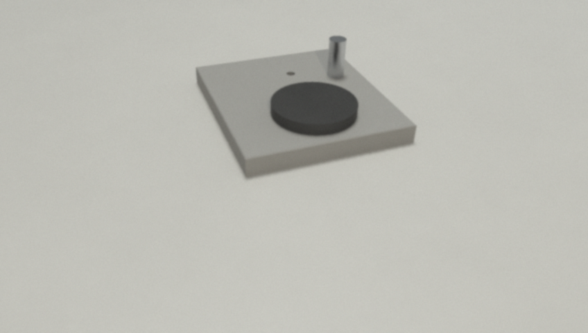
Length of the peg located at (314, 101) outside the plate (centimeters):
0.6 cm
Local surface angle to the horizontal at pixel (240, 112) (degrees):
0°
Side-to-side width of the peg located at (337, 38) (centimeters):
0.9 cm
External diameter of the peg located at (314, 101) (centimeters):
4.2 cm
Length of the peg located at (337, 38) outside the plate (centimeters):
2.1 cm
